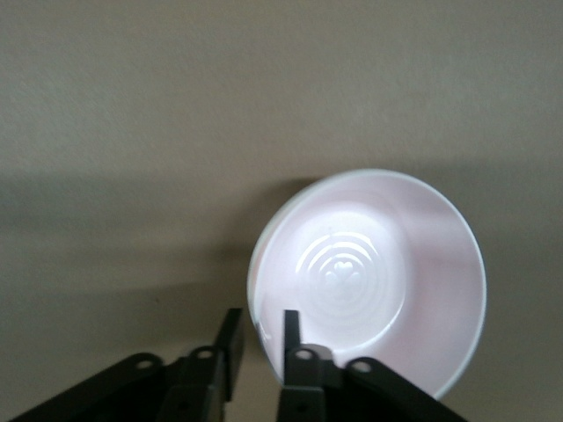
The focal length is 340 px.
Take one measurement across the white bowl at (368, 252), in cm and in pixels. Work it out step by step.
Real span ≈ 12.2 cm
Edges: (250, 264), (484, 293)
Apparent span = √((484 - 250)² + (293 - 264)²) = 236 px
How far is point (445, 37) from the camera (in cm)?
20.0
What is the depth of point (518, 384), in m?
0.247
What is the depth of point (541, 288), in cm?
23.6
